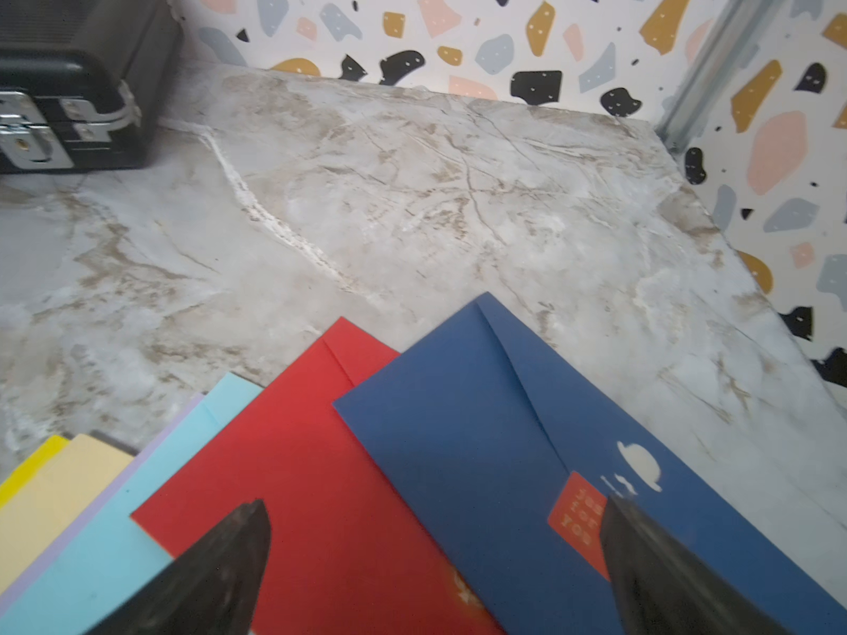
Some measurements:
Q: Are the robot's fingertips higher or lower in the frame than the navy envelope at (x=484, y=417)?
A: Lower.
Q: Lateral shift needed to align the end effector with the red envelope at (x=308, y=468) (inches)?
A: Left: 2.1 in.
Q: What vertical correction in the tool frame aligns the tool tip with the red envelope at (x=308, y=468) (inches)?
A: Down: 1.3 in.
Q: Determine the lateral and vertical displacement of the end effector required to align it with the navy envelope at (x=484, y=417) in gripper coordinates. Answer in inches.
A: Right: 0.9 in / down: 1.2 in.
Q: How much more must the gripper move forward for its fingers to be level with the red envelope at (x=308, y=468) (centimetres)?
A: 4.3 cm.
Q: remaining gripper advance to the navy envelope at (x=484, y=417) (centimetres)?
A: 7.0 cm.
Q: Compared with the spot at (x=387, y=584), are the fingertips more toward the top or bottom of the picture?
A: Top.
